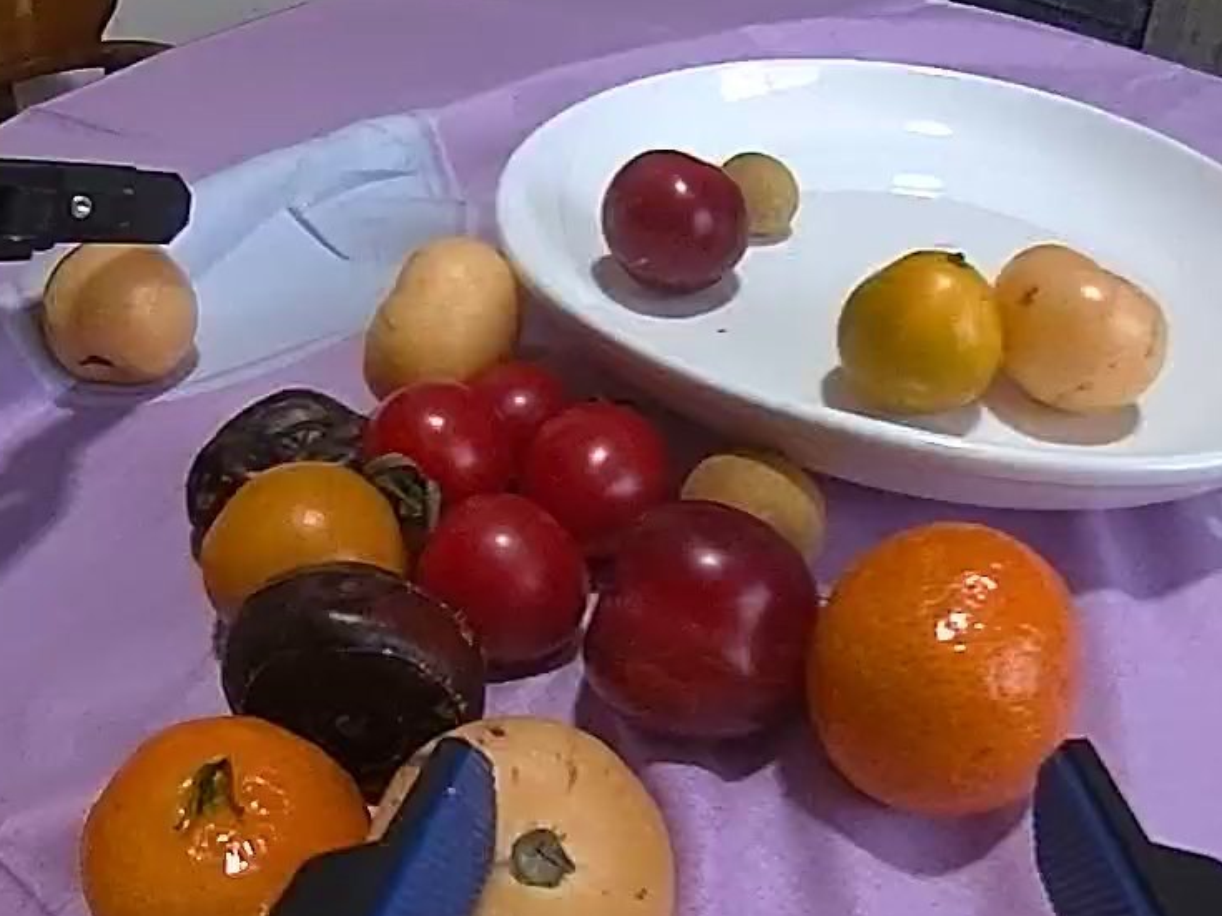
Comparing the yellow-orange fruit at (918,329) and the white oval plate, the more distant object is the white oval plate.
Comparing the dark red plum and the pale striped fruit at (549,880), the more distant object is the dark red plum.
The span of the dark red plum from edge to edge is 3.9 cm.
